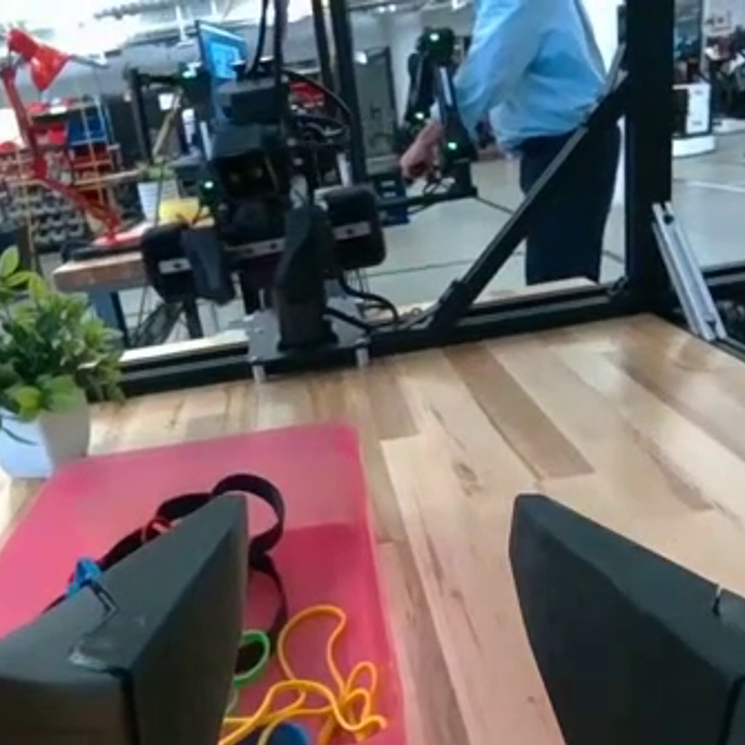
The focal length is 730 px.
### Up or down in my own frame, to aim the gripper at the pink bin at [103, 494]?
Down.

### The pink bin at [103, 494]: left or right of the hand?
Left.

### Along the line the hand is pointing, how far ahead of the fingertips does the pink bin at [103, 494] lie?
31.8 cm.

